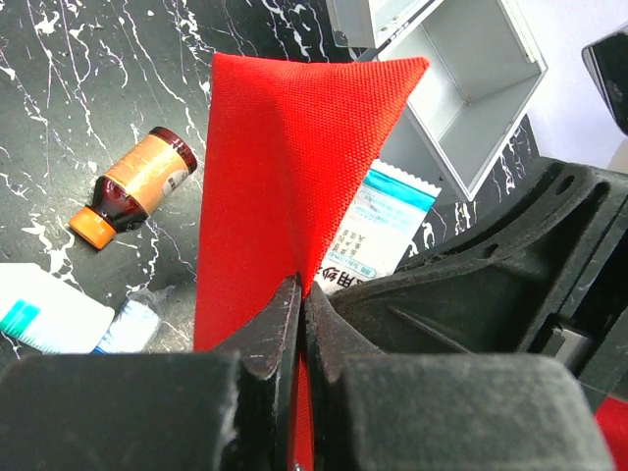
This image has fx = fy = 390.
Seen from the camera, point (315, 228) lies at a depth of 13.8 cm.
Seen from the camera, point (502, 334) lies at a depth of 14.4 cm.
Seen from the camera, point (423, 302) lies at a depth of 15.3 cm.
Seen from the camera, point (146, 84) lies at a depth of 32.5 cm.
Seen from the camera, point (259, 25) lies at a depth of 38.8 cm.
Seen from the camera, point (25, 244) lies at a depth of 27.2 cm.
